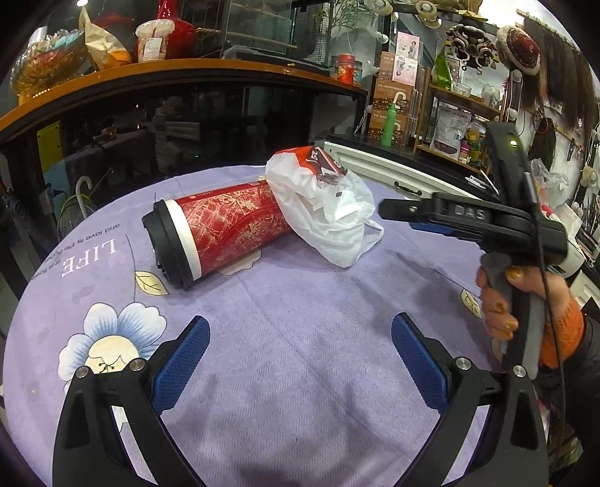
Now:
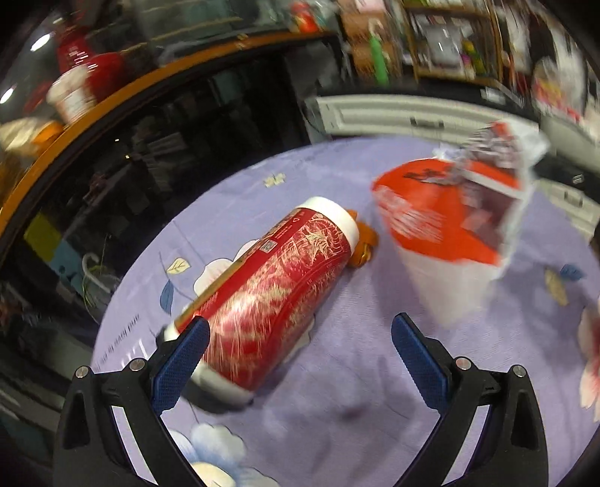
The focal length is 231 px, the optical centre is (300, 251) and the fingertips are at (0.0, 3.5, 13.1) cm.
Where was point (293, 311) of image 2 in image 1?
[254, 221]
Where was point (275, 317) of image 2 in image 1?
[241, 217]
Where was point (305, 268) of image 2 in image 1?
[271, 202]
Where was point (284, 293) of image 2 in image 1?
[253, 207]
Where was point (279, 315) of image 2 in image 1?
[244, 217]
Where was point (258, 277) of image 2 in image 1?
[241, 192]
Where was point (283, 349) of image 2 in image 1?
[236, 246]
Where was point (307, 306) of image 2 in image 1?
[262, 227]
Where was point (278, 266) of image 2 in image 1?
[255, 193]
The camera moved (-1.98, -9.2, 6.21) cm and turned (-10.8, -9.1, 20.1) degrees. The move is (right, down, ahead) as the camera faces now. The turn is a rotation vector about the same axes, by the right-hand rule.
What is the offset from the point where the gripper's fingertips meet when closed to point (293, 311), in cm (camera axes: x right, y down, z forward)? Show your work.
Same point in image 1: (254, 221)
Lens distortion: small
Corrected for the turn = (254, 221) rotated by (10.8, 9.1, -20.1) degrees = (274, 189)
Parallax in y = 189 - 311 = -122 px
Pixels from centre = 189 - 251 = -62 px
Depth = (focal length * move down - pixels from centre * move ahead) / parallax = (231 * (-9.2) - (-62) * 6.21) / (-122) = (-2125.2 - (-385.02)) / (-122) = -1740.18 / (-122) = 14.3 cm
Right of the camera = (x - centre x) * depth / focal length = (293 - 300) * 14.3 / 231 = -0.4 cm
Down from the camera = (y - centre y) * depth / focal length = (311 - 251) * 14.3 / 231 = 3.7 cm
From the fingertips = (right, down, depth) - fingertips = (-0.4, 3.7, 14.3) - (0.0, 3.5, 13.1) = (-0.4, 0.2, 1.2) cm
If I closed now, would that point be between the fingertips? maybe
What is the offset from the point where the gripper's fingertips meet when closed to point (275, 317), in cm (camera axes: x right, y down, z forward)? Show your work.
Same point in image 1: (241, 217)
Lens distortion: small
Corrected for the turn = (241, 217) rotated by (10.8, 9.1, -20.1) degrees = (261, 190)
Parallax in y = 190 - 317 = -127 px
Pixels from centre = 190 - 251 = -61 px
Depth = (focal length * move down - pixels from centre * move ahead) / parallax = (231 * (-9.2) - (-61) * 6.21) / (-127) = (-2125.2 - (-378.81)) / (-127) = -1746.39 / (-127) = 13.8 cm
Right of the camera ~ -1.6 cm
Down from the camera ~ 4.1 cm
From the fingertips = (right, down, depth) - fingertips = (-1.6, 4.1, 13.8) - (0.0, 3.5, 13.1) = (-1.6, 0.6, 0.7) cm
If I closed now, would that point be between the fingertips? maybe
